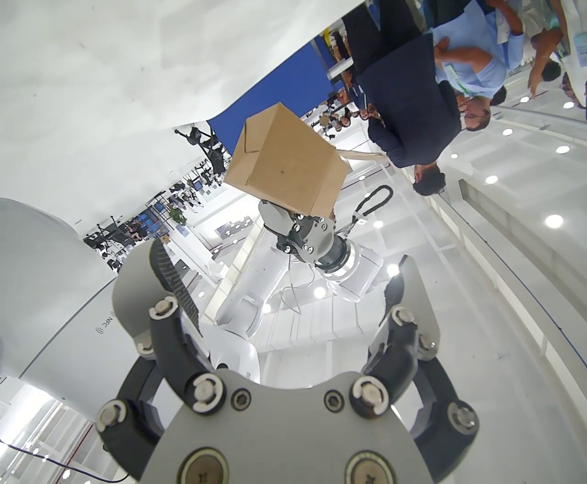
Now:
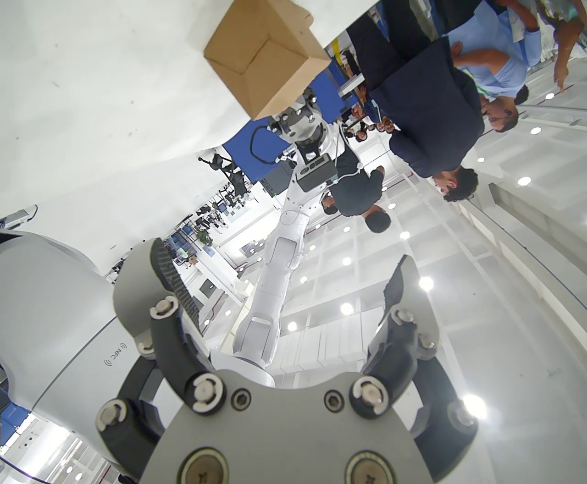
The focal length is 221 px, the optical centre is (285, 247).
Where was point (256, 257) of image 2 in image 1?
[232, 239]
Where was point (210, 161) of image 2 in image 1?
[187, 135]
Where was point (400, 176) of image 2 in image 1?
[378, 166]
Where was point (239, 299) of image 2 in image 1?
[213, 281]
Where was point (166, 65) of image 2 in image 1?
[179, 35]
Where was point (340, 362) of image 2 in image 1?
[311, 342]
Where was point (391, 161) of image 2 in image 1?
[370, 150]
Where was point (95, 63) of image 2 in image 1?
[118, 27]
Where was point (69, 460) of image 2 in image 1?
[35, 442]
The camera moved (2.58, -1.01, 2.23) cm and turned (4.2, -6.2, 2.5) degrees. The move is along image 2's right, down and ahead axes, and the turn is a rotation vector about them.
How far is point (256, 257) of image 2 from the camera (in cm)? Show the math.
In image 1: (232, 239)
Lens distortion: small
Corrected for the turn = (232, 239) rotated by (-4.2, 6.2, -2.5) degrees = (257, 257)
Disparity in x = 257 - 256 = 1 px, too small to triangulate
Depth by eye ≈ 853.7 cm
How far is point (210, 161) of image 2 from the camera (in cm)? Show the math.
In image 1: (187, 135)
Lens distortion: small
Corrected for the turn = (187, 135) rotated by (-4.2, 6.2, -2.5) degrees = (213, 162)
Disparity in x = 213 - 210 = 3 px, too small to triangulate
Depth by eye ≈ 343.0 cm
